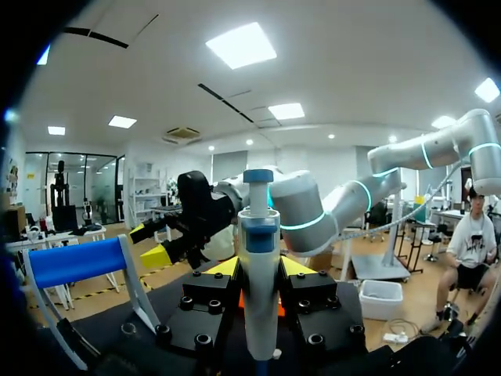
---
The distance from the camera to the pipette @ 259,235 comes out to 0.09 m.
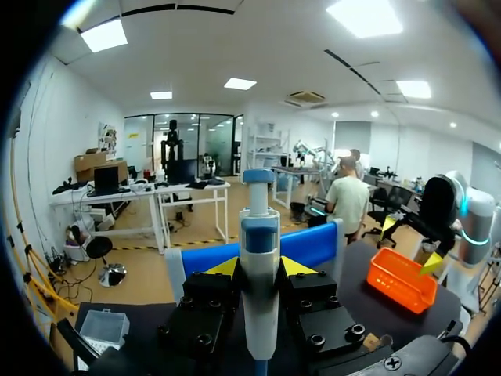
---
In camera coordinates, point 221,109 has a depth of 5.29 m.
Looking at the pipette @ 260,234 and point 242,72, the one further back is point 242,72.
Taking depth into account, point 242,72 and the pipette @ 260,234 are 3.38 m apart.
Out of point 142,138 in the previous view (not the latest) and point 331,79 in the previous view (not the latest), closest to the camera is point 331,79 in the previous view (not the latest).
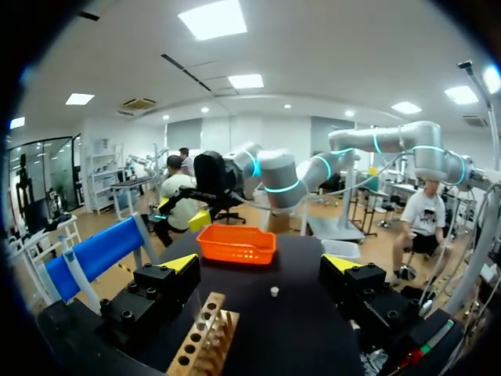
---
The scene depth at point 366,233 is 2.21 m.
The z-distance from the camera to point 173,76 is 2.03 m.
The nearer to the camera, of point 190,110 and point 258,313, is point 258,313.
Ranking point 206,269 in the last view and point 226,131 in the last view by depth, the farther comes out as point 226,131 in the last view.
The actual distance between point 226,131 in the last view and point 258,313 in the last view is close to 5.57 m.
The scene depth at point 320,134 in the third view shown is 5.01 m.
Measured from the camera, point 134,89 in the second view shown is 2.43 m away.
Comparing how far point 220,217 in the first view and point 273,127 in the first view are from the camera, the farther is point 273,127 in the first view.
